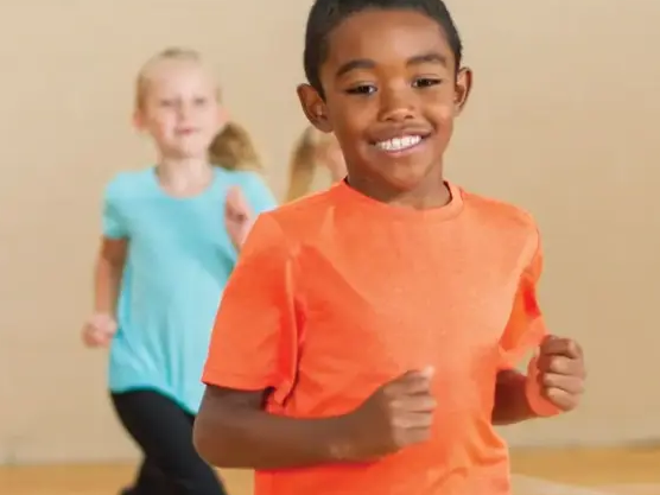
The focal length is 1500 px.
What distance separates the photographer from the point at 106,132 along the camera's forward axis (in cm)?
619

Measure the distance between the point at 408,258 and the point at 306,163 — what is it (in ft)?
8.55

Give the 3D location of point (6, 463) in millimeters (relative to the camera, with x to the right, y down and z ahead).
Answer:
(-1338, 894, 6176)

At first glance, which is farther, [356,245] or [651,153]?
[651,153]

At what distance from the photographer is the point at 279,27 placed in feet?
20.8

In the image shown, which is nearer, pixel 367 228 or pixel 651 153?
pixel 367 228

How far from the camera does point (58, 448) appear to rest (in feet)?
20.4

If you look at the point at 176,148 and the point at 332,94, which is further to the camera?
the point at 176,148

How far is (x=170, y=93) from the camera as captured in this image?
398 centimetres

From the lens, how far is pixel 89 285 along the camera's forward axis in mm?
6233

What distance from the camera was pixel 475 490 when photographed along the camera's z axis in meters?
1.80

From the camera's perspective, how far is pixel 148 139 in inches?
245

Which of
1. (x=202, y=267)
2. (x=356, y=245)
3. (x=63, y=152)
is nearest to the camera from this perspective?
(x=356, y=245)

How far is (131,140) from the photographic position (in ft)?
20.4

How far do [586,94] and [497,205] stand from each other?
4.71m

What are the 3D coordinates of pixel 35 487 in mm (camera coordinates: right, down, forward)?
(-1120, 910, 5669)

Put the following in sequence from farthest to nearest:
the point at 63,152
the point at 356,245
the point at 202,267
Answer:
the point at 63,152 > the point at 202,267 > the point at 356,245

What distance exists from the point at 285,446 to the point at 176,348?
6.65 feet

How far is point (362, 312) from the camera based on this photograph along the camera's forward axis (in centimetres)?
176

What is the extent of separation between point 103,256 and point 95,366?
230 cm

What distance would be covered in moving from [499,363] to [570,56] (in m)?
4.80

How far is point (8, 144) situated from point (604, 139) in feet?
8.35

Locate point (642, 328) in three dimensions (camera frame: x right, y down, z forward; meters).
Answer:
(1.38, 0.36, 6.64)
